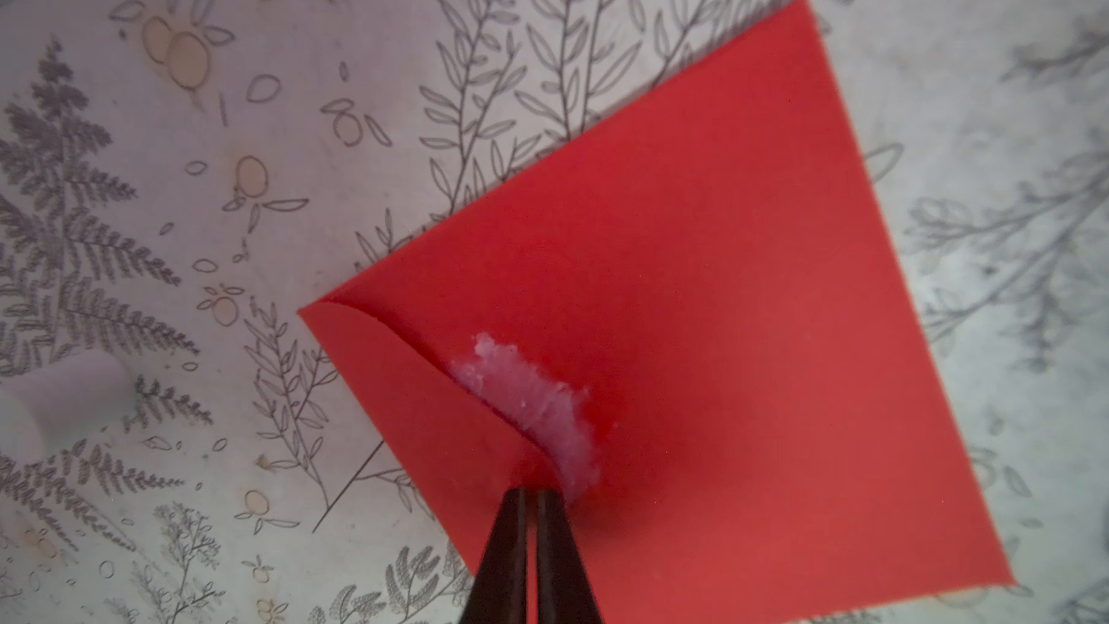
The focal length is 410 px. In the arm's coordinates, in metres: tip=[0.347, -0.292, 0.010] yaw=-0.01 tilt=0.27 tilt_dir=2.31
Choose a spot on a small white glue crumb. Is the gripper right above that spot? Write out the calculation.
Small white glue crumb: pixel (538, 402)
Going straight down, the gripper lands at: (542, 504)
Offset right in the image ≈ 0.000 m
Offset up in the image ≈ 0.027 m
Image right, in the arm's axes = (cos(yaw), sin(yaw)) = (cos(-0.01), sin(-0.01)) = (1.000, -0.010)
Image up, in the arm's axes = (-sin(yaw), cos(yaw)) = (0.010, 1.000)
Move = offset right × image right + offset up × image up = 0.000 × (1.000, -0.010) + 0.027 × (0.010, 1.000) = (0.000, 0.027) m
New position = tip + move = (0.347, -0.292) + (0.000, 0.027) = (0.347, -0.265) m
Length of the move = √(0.000² + 0.027²) = 0.027 m
Lined up (within 0.02 m)? 0.027 ≥ 0.02, so no
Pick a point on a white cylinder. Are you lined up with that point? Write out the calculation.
White cylinder: pixel (60, 412)
Going straight down, the gripper lands at: (542, 504)
Offset right in the image ≈ -0.112 m
Offset up in the image ≈ 0.020 m
Image right, in the arm's axes = (cos(yaw), sin(yaw)) = (cos(-0.01), sin(-0.01)) = (1.000, -0.010)
Image up, in the arm's axes = (-sin(yaw), cos(yaw)) = (0.010, 1.000)
Move = offset right × image right + offset up × image up = -0.112 × (1.000, -0.010) + 0.020 × (0.010, 1.000) = (-0.112, 0.021) m
New position = tip + move = (0.347, -0.292) + (-0.112, 0.021) = (0.235, -0.271) m
Length of the move = √((-0.112)² + 0.021²) = 0.114 m
Lined up (within 0.02 m)? 0.114 ≥ 0.02, so no
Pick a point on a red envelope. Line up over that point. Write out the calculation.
Red envelope: pixel (680, 265)
Going straight down, the gripper lands at: (542, 504)
Offset right in the image ≈ 0.025 m
Offset up in the image ≈ 0.056 m
Image right, in the arm's axes = (cos(yaw), sin(yaw)) = (cos(-0.01), sin(-0.01)) = (1.000, -0.010)
Image up, in the arm's axes = (-sin(yaw), cos(yaw)) = (0.010, 1.000)
Move = offset right × image right + offset up × image up = 0.025 × (1.000, -0.010) + 0.056 × (0.010, 1.000) = (0.026, 0.056) m
New position = tip + move = (0.347, -0.292) + (0.026, 0.056) = (0.373, -0.236) m
Length of the move = √(0.026² + 0.056²) = 0.062 m
Lined up to begin with (within 0.02 m)? 0.062 ≥ 0.02, so no
